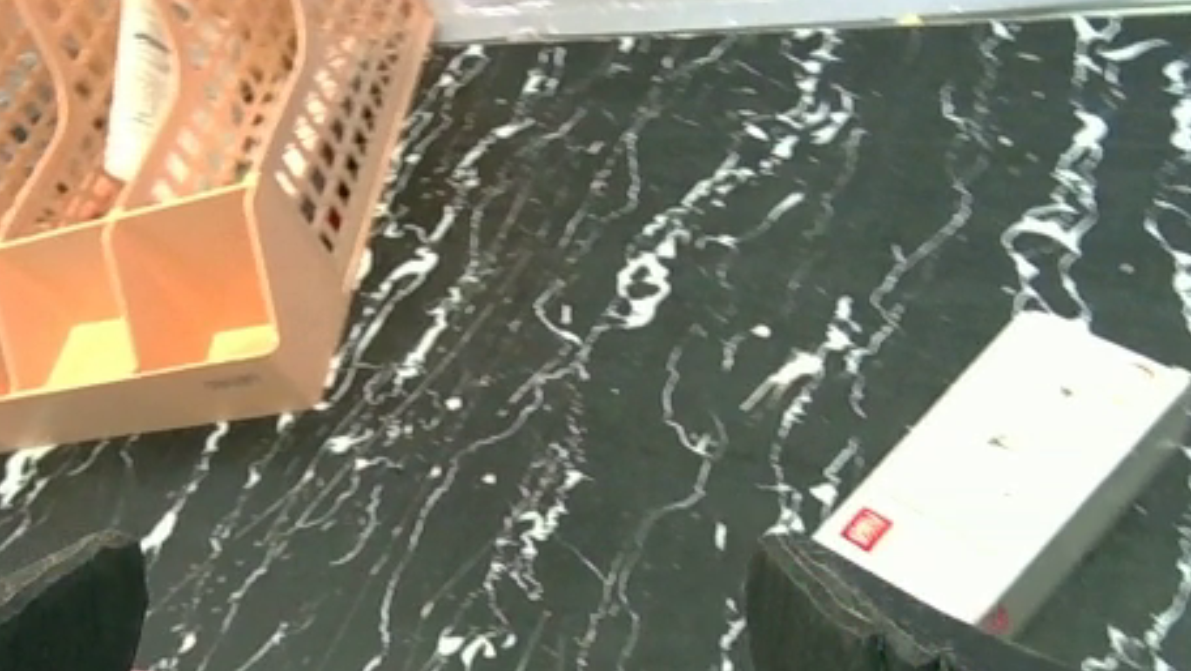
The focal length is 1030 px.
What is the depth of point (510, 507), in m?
0.413
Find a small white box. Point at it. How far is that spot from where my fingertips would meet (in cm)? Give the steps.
Where the fingertips would meet: pixel (442, 551), depth ≈ 14.9 cm
Small white box: pixel (1046, 439), depth ≈ 30.5 cm
Ahead = object depth - fingertip depth = 30.5 - 14.9 = 15.6 cm
Right of the fingertips ≈ 17.2 cm
Down from the fingertips ≈ -1.5 cm
Distance = sqrt(ahead^2 + right^2 + down^2) = sqrt(15.6^2 + 17.2^2 + (-1.5)^2) = 23.3 cm
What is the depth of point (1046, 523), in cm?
29.1
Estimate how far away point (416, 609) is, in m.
0.401
